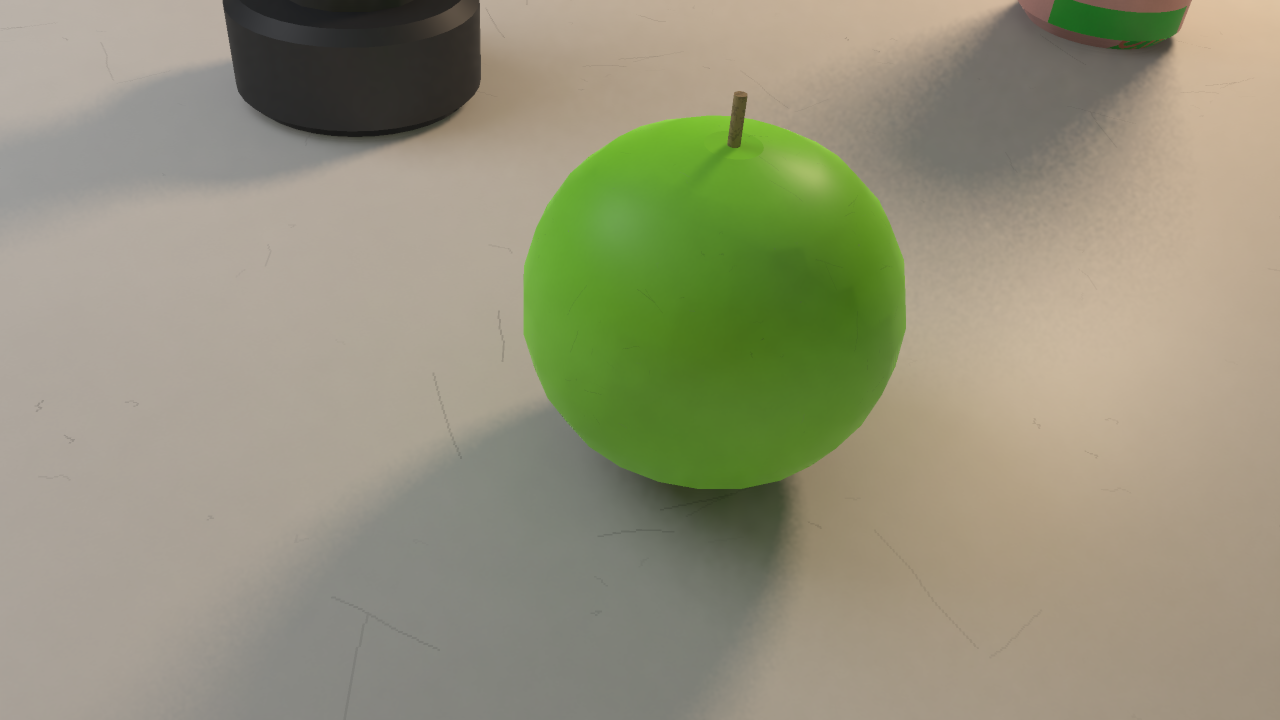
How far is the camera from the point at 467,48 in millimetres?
353

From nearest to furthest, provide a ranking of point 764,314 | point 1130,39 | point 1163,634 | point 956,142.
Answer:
point 764,314
point 1163,634
point 956,142
point 1130,39

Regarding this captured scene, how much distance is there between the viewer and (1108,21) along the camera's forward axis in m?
0.438

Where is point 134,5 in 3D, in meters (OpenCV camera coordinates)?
(-0.189, -0.132, 0.415)

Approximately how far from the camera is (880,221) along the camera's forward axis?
21.1 centimetres

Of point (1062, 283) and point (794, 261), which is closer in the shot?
point (794, 261)

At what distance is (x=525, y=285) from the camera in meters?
0.219

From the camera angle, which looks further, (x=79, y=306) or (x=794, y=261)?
(x=79, y=306)

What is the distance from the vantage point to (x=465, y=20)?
34.7 cm

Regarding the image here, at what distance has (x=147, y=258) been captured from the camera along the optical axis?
0.289 meters

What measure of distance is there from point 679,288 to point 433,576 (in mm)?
75

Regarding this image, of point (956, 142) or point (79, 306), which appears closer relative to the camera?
point (79, 306)

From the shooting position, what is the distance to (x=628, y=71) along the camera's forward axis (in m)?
0.400

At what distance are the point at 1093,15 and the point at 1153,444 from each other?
24.4 centimetres

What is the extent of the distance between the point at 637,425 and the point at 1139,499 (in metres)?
0.120

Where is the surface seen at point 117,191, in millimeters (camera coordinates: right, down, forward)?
(-147, -48, 313)

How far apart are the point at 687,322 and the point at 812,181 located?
0.120 ft

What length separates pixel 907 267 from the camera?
0.312 meters

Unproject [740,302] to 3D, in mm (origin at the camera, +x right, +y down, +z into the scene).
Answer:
(17, -10, 191)

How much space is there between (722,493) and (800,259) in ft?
0.210

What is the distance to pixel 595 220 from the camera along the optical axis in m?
0.202

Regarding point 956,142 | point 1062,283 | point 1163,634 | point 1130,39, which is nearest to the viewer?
point 1163,634
